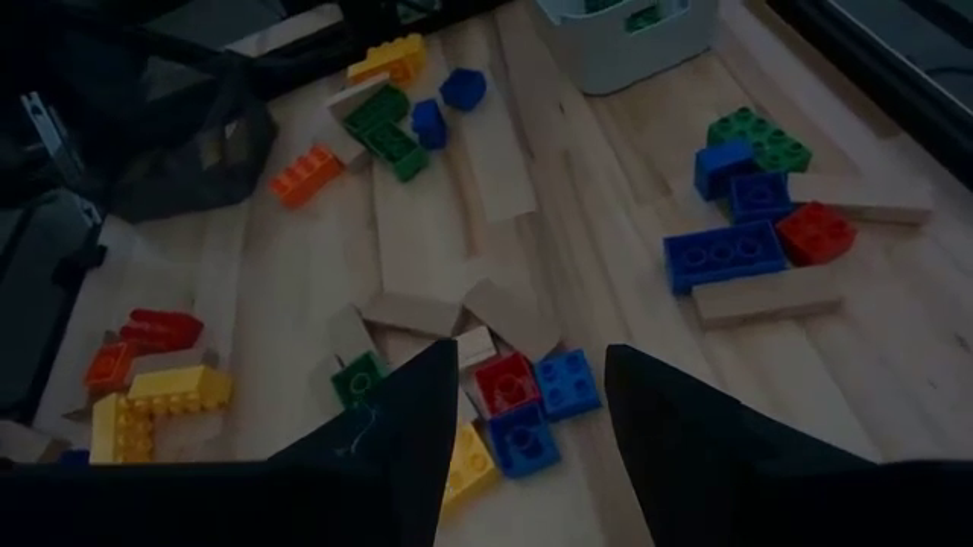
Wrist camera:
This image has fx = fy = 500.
the small red block at (815, 233) width, estimated (centimetres):
3.6
the blue brick at (566, 380) span across (centimetres):
3.1
object length the blue block at (724, 252) (centimetres):
6.5
